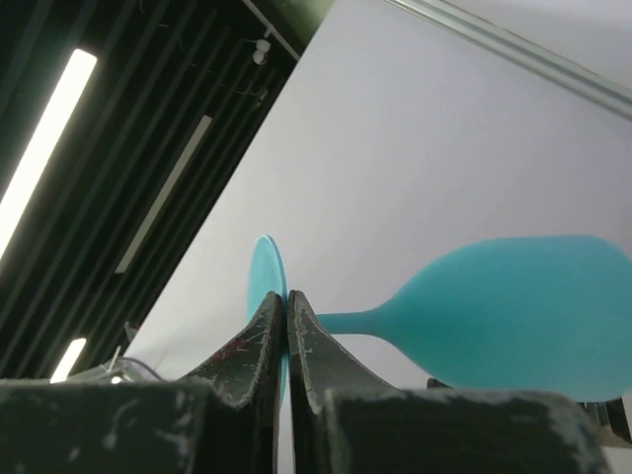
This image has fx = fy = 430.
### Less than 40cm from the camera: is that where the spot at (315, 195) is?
nope

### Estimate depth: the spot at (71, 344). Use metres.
about 2.737m

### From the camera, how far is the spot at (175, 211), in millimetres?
about 2789mm

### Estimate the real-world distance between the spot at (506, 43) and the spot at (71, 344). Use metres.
about 2.978m

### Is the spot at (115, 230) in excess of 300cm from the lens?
nope

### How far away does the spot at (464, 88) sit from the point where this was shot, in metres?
about 0.769m

